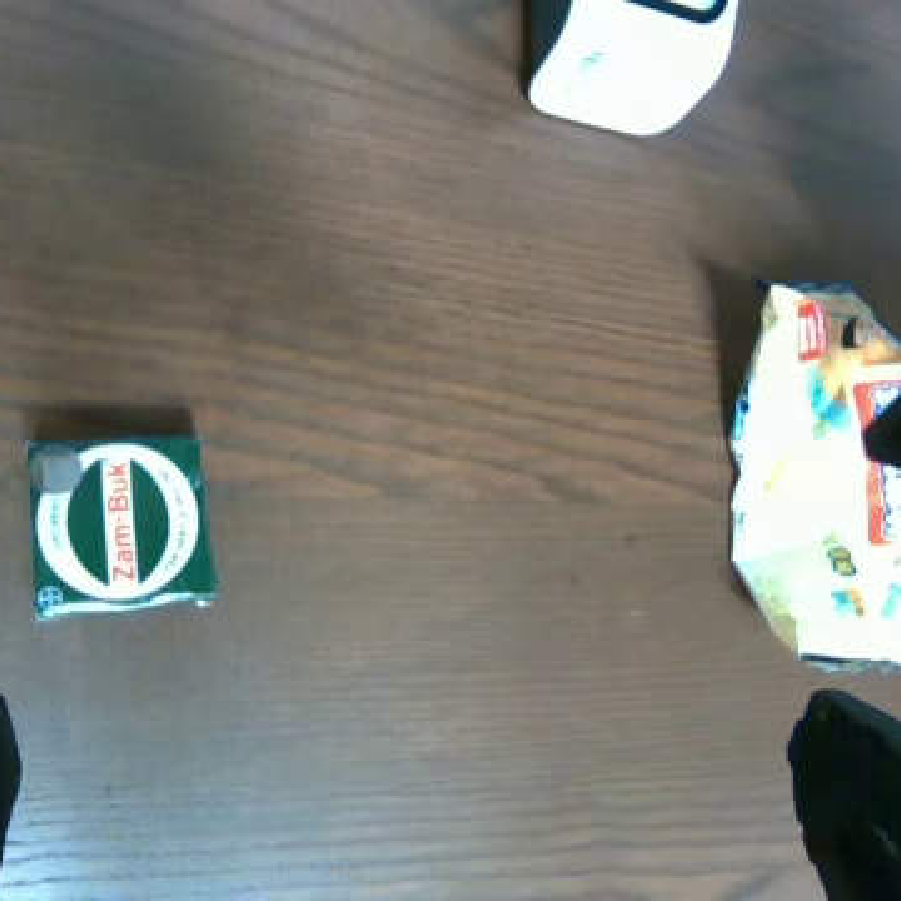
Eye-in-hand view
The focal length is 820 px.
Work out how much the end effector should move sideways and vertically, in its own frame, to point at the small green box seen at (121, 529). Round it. left by 0.10 m, down by 0.08 m
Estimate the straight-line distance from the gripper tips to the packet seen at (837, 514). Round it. about 0.36 m
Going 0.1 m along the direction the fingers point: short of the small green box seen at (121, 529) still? yes
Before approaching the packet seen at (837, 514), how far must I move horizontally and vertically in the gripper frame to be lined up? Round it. right by 0.21 m, down by 0.12 m
